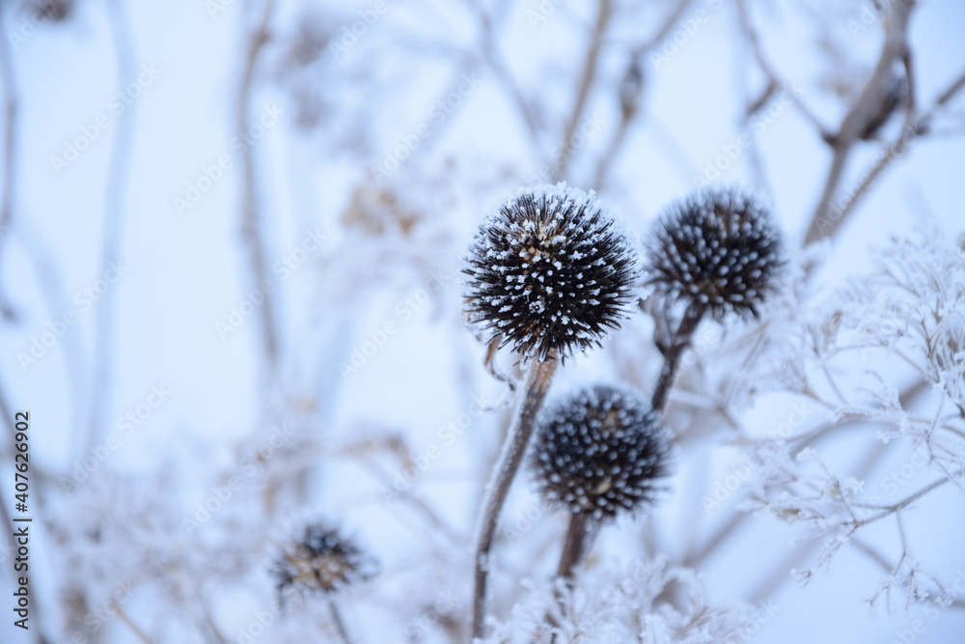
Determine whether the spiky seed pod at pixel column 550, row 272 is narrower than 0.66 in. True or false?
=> False.
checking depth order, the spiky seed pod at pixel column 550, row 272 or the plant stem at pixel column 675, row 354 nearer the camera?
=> The spiky seed pod.
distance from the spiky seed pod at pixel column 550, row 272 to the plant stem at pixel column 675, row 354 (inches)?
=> 1.9 in.
